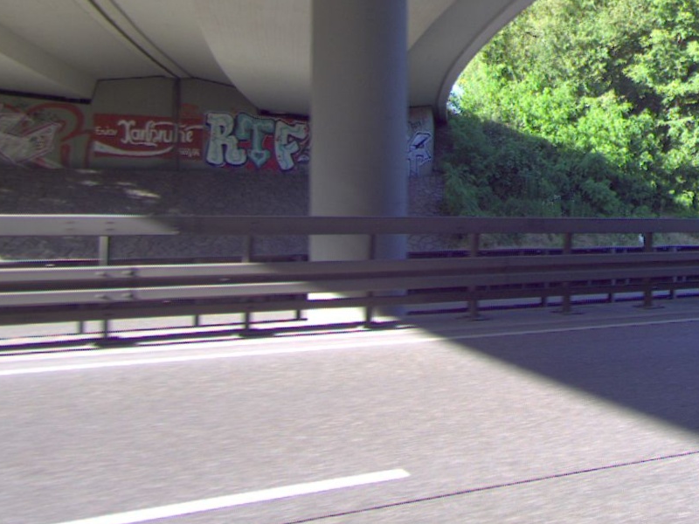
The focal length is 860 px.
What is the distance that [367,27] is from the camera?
10246 mm

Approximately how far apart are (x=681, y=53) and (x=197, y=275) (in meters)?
30.8

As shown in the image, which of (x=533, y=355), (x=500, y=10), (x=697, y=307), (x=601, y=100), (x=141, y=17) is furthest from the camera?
(x=601, y=100)

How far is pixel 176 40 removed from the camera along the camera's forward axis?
25168mm

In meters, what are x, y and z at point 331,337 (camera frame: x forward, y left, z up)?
(8.44, 0.14, -0.69)

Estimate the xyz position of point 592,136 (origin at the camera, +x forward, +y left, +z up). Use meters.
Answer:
(32.36, -9.48, 4.65)

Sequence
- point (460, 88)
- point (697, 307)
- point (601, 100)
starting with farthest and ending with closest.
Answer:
point (460, 88) → point (601, 100) → point (697, 307)

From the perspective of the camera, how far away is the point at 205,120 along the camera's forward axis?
103ft

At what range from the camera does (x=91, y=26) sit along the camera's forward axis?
23.9 metres

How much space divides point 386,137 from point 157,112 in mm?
21590

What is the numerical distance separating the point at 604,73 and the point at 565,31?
3.40 metres

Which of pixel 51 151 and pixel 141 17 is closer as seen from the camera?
pixel 141 17

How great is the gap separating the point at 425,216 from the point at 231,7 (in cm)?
920

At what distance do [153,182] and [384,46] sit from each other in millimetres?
19789

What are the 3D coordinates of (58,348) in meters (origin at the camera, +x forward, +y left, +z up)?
(7.94, 2.42, -0.70)

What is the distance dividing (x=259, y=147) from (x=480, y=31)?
12.3 m

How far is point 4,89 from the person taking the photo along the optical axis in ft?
95.1

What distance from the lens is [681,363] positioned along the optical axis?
707 cm

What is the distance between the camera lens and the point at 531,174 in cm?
3214

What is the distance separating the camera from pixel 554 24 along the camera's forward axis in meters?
35.4

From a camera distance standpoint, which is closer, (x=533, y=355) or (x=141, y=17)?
(x=533, y=355)

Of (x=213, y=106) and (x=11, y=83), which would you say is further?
(x=213, y=106)

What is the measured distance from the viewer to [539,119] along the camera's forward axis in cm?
3362
